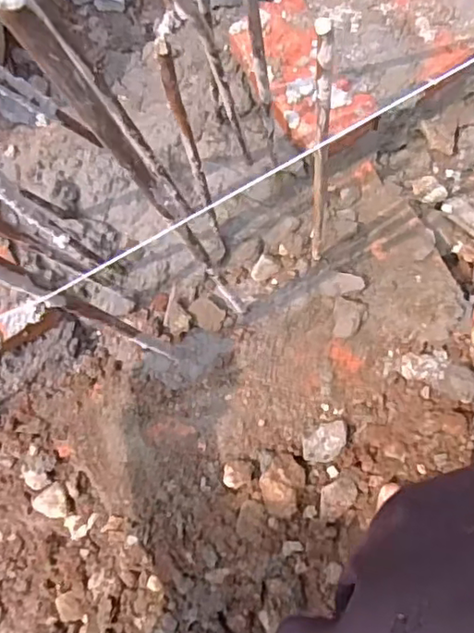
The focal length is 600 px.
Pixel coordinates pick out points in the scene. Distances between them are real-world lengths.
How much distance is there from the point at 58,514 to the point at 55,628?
0.104 meters

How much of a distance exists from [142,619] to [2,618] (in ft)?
0.484

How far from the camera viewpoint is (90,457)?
62.9cm

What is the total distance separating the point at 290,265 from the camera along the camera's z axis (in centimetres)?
61.5

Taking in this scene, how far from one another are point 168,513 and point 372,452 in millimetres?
207

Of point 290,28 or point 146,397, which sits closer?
point 290,28

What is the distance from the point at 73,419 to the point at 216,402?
0.486 ft

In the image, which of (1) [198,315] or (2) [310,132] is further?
(1) [198,315]

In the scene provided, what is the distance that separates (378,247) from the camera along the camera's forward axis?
61.3 cm

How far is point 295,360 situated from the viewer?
0.609m

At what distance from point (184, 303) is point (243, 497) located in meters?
0.198

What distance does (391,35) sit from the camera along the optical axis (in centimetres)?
55.4

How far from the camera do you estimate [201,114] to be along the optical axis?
622 mm

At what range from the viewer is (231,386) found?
24.16 inches

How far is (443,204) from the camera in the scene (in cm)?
62.7

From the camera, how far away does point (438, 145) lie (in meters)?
0.628

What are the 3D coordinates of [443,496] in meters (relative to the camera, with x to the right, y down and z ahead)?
(0.076, 0.065, 0.221)

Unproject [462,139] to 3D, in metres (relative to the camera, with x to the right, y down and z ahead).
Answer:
(0.250, -0.196, 0.635)

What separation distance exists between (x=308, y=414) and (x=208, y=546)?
156 millimetres

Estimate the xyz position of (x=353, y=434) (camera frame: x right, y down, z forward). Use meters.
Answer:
(0.117, 0.114, 0.600)
